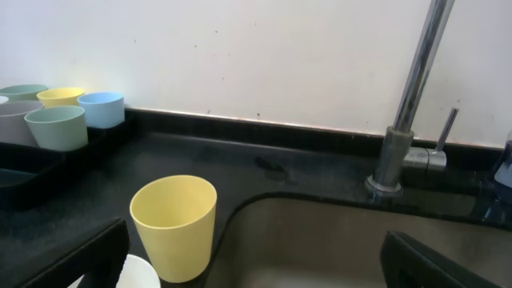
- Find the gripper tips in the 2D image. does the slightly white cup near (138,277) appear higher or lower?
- lower
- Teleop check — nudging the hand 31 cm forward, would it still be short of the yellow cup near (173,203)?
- nope
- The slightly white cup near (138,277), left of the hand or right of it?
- left
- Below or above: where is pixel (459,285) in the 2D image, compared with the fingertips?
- below
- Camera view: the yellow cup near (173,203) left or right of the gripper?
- left
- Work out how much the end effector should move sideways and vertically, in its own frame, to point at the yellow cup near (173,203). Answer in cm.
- left 8.9 cm; down 10.9 cm
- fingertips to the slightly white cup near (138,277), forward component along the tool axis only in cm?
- roughly 8.7 cm
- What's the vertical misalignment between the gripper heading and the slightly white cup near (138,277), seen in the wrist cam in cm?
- down 15.7 cm
